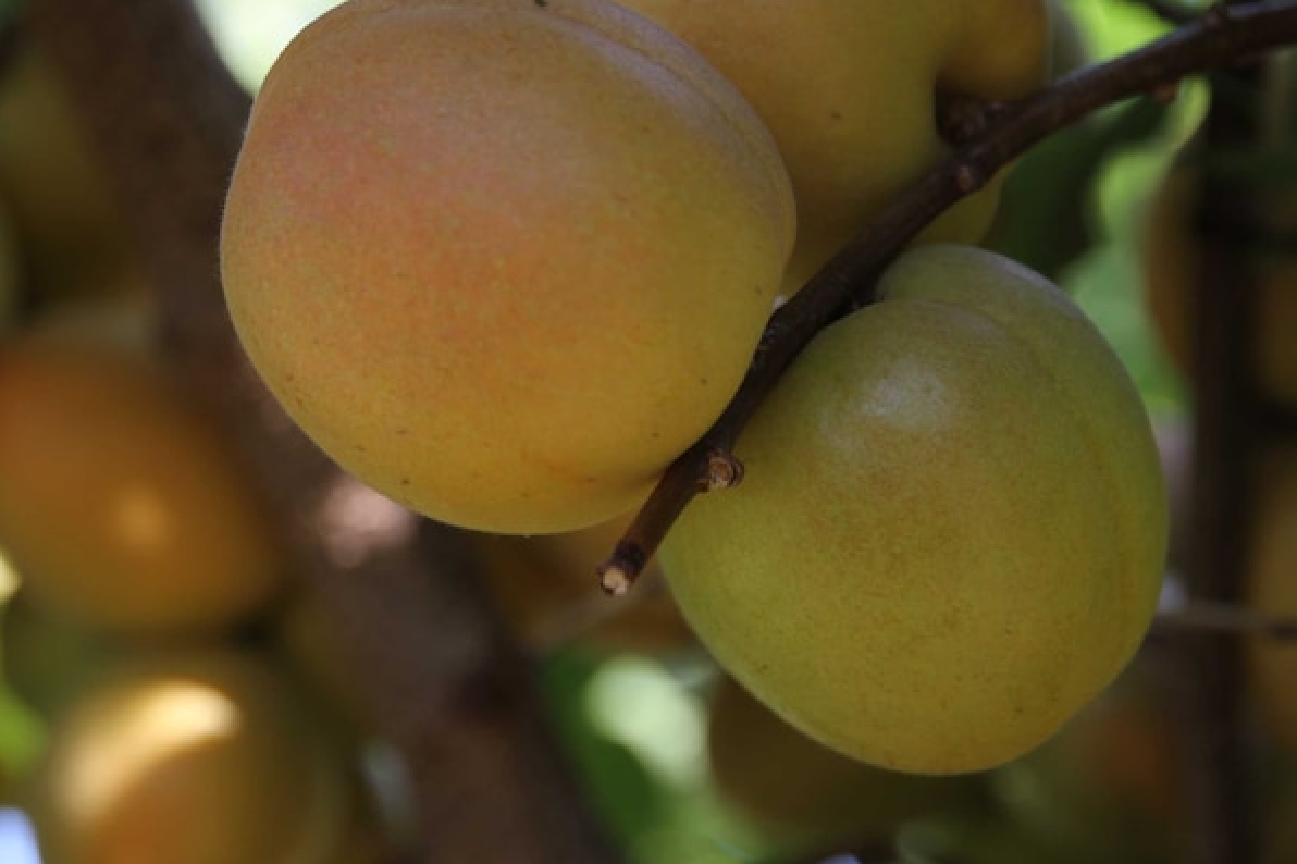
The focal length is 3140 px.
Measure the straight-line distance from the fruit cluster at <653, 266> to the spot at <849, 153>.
1.6 inches or so.
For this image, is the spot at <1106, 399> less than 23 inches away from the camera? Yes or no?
Yes
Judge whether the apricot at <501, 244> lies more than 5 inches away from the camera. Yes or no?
Yes
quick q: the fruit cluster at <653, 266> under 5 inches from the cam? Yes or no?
No
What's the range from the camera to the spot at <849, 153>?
10.9 inches.
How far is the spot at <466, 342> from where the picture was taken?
9.6 inches from the camera.
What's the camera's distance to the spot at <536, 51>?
Roughly 9.8 inches from the viewpoint.
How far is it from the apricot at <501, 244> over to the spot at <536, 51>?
Roughly 0.7 inches.
